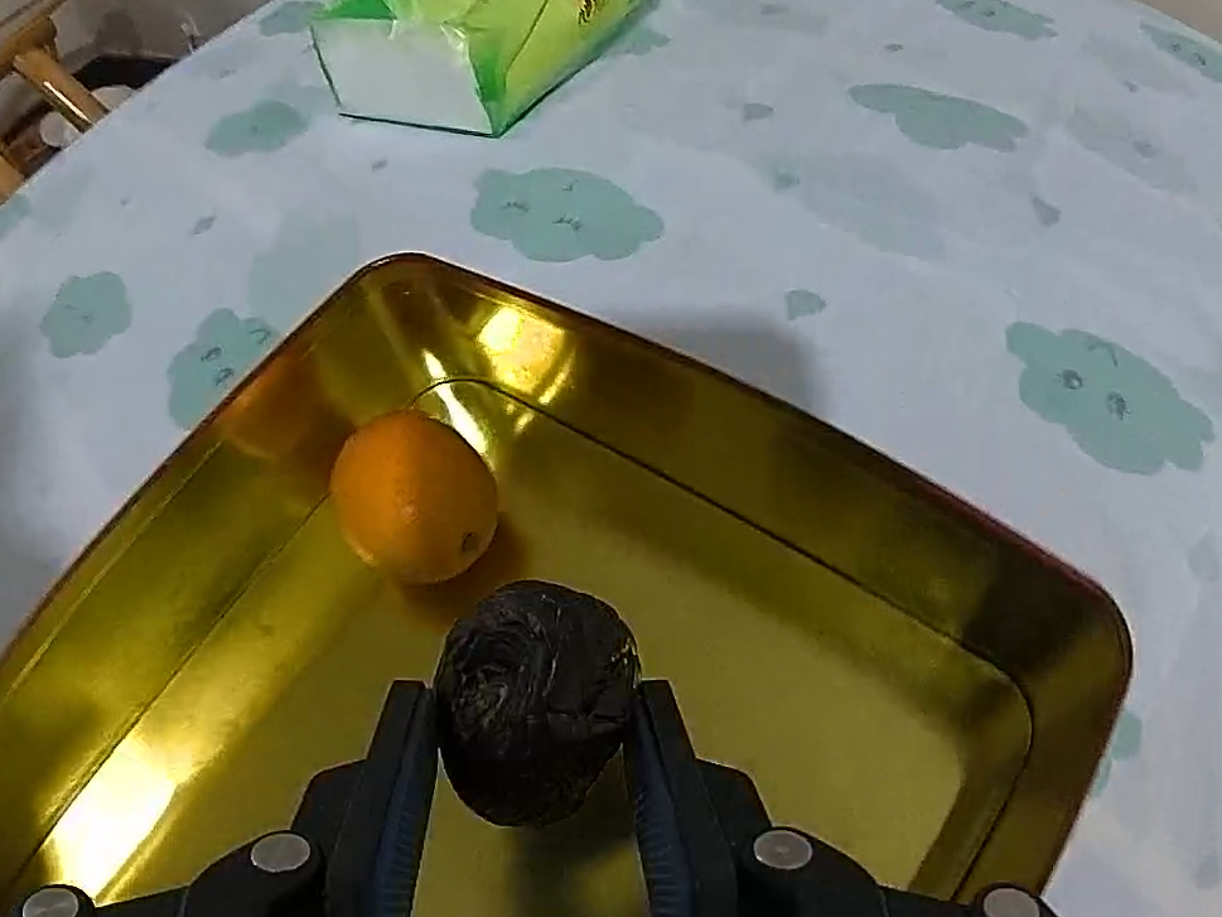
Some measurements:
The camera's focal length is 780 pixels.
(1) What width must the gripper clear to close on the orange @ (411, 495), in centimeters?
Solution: 3.9
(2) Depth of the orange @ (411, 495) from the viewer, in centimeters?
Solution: 16.0
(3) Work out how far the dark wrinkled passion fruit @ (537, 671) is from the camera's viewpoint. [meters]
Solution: 0.113
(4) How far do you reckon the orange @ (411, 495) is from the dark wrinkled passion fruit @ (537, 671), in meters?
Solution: 0.060
